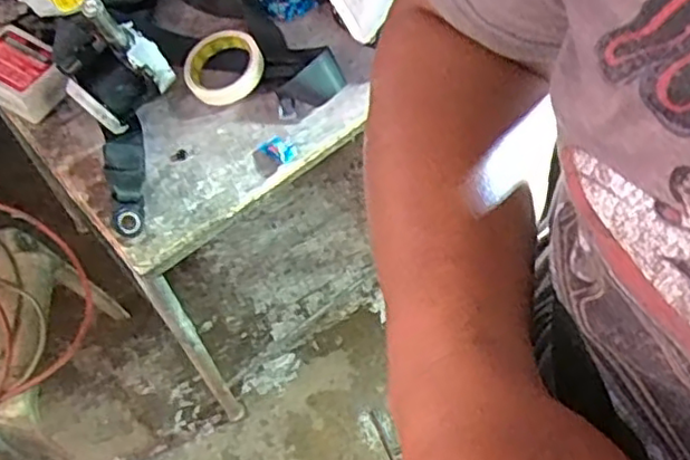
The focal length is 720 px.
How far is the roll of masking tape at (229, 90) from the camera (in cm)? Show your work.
Edge pixels: (183, 68), (264, 68)
Actual size: about 10.1 cm
Size in pixels = 264 - 183 = 81 px
Depth = focal length * actual size / size in pixels = 720 * 10.1 / 81 = 89.8 cm
